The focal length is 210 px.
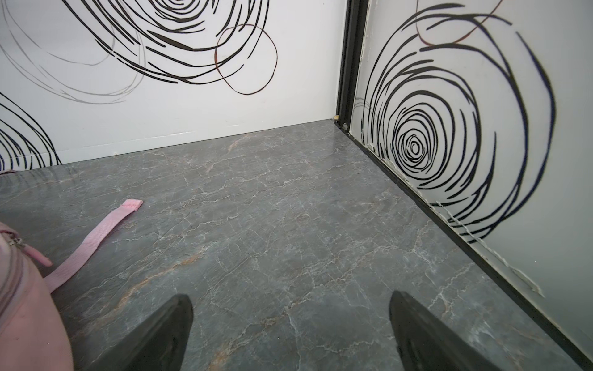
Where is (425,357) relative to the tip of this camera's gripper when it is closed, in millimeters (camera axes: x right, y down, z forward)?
(49, 7, -22)

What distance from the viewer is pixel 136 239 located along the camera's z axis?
0.25m

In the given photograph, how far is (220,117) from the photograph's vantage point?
45.8 centimetres

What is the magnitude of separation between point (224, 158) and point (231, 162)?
2.1 centimetres

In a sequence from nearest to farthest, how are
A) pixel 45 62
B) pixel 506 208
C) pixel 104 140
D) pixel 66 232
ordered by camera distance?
1. pixel 506 208
2. pixel 66 232
3. pixel 45 62
4. pixel 104 140

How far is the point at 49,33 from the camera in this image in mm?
329

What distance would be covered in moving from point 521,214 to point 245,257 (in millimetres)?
296

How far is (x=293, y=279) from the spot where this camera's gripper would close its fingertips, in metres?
0.12

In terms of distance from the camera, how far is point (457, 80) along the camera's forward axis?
0.845 feet

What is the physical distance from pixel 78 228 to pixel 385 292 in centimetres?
37.3

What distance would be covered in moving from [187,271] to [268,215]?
0.353 feet

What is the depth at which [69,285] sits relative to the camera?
211mm

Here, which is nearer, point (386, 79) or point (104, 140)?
point (386, 79)

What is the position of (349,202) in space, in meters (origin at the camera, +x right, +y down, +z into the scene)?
(0.081, 0.024, 0.281)

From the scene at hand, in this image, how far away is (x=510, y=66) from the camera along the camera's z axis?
0.21 m

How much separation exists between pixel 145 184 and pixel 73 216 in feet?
0.30

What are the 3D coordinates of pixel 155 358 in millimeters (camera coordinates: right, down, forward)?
(-46, 56, 70)

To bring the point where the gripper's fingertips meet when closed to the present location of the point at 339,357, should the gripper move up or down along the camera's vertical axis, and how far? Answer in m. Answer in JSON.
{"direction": "down", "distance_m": 0.074}

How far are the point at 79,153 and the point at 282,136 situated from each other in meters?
0.42

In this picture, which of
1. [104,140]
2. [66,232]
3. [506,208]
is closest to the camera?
[506,208]

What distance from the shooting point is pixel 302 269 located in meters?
0.21

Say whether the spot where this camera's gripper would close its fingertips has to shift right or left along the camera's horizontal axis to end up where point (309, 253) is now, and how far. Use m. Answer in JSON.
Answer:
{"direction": "right", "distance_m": 0.023}

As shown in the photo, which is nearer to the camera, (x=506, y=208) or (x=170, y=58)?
(x=506, y=208)

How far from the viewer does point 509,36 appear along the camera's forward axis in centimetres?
20.4

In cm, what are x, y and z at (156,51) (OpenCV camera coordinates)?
(-24.0, -22.3, 37.2)

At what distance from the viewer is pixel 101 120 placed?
0.41 m

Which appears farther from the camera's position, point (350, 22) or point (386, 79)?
point (350, 22)
